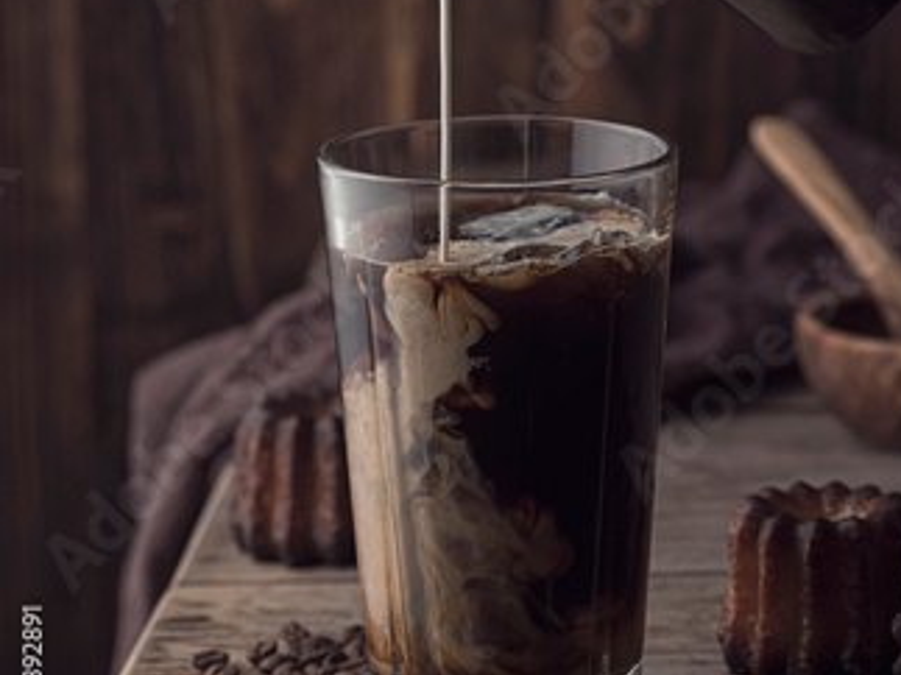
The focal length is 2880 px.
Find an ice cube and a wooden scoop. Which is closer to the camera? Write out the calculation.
Ice cube: pixel (520, 224), depth ≈ 69.5 cm
Wooden scoop: pixel (866, 244), depth ≈ 100.3 cm
Comparison: 69.5 < 100.3
Closer to the camera: ice cube
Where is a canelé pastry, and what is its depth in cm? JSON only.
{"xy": [818, 584], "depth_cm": 74.3}
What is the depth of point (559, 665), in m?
0.700
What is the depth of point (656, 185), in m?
0.703
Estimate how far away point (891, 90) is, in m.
1.340
